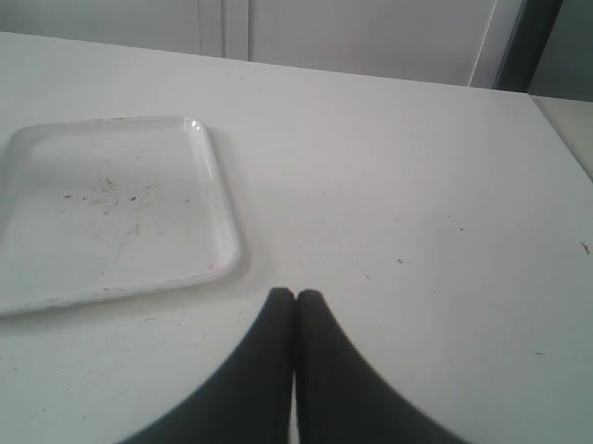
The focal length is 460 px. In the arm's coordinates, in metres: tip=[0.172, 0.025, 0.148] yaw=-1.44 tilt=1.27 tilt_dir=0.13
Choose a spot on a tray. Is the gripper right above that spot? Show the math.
Tray: pixel (56, 250)
Going straight down, the gripper lands: below the picture
Gap right in the picture ≈ -0.175 m
Gap up in the picture ≈ 0.179 m
Picture right, in the arm's axes = (cos(yaw), sin(yaw)) = (cos(-1.44), sin(-1.44)) = (0.130, -0.991)
Picture up, in the arm's axes = (-sin(yaw), cos(yaw)) = (0.991, 0.130)
Move = gap right · picture right + gap up · picture up = -0.175 · (0.130, -0.991) + 0.179 · (0.991, 0.130) = (0.155, 0.197) m
Goal = tip + move = (0.172, 0.025) + (0.155, 0.197) = (0.327, 0.222) m
Length of the move = √(0.155² + 0.197²) = 0.251 m
Lined up (within 0.02 m)? 0.251 ≥ 0.02, so no
